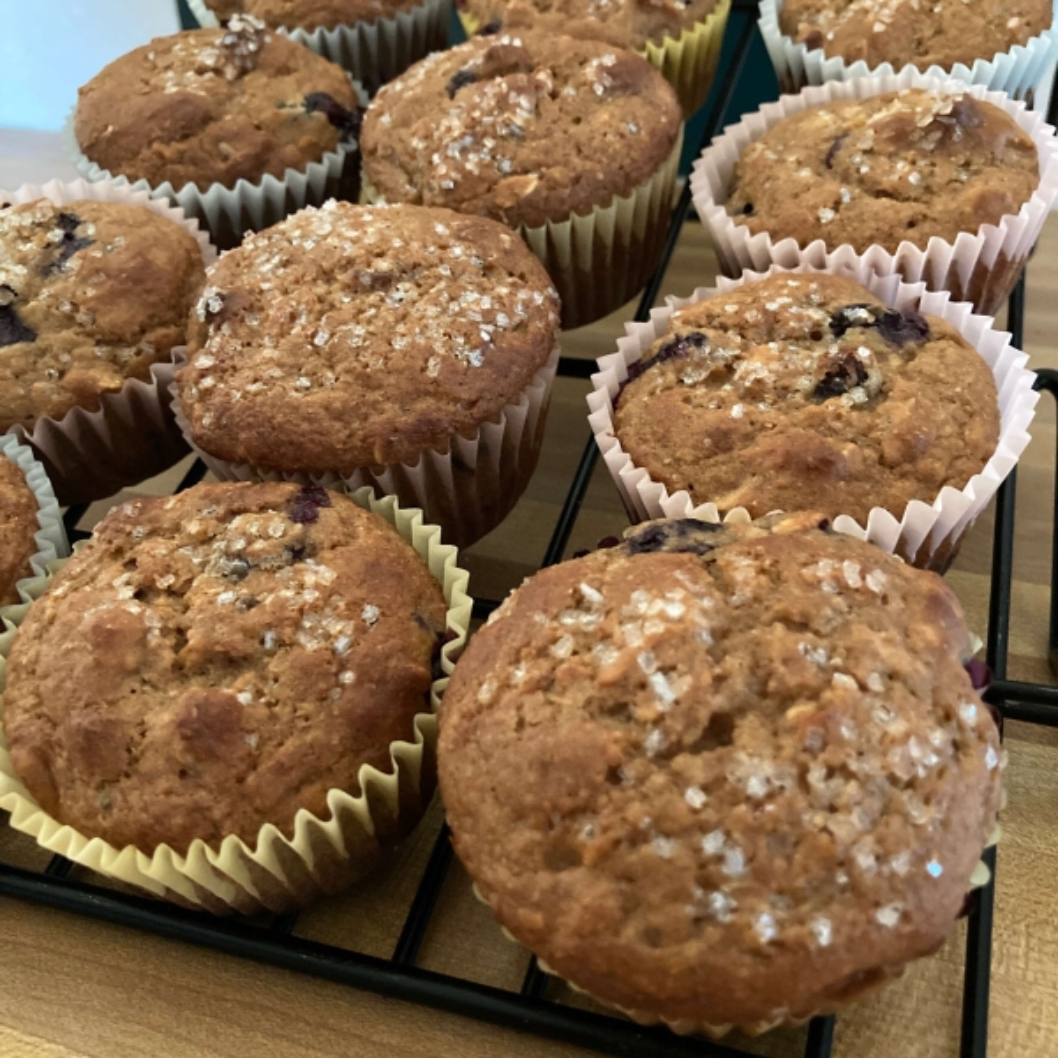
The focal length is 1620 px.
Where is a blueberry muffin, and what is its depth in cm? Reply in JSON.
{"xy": [725, 769], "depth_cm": 20.8}
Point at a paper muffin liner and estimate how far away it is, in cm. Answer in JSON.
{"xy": [884, 526], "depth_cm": 25.0}
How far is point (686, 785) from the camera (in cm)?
20.8
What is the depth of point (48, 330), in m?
0.297
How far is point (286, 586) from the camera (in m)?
0.246
